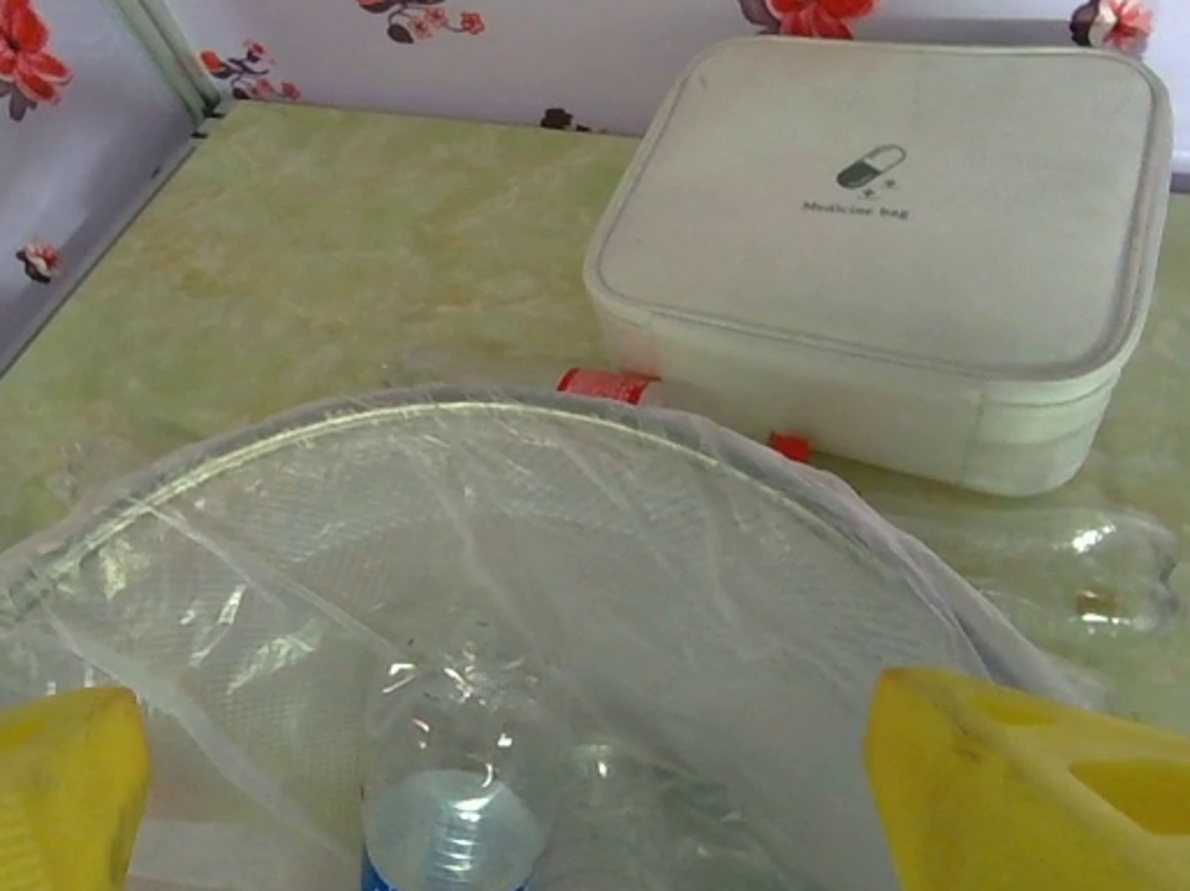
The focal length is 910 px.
- How far is the blue-labelled bottle at [454, 843] away from the white lidded box at [887, 239]?
- Around 336 mm, point to point.
- Compute the depth of the white lidded box in camera coordinates.
- 439 mm.
- Would the white lidded box go between two walls 200 mm apart? Write 1 for yes and 0 for no.
- 0
- From the camera, how far is the blue-labelled bottle?
- Roughly 276 mm.
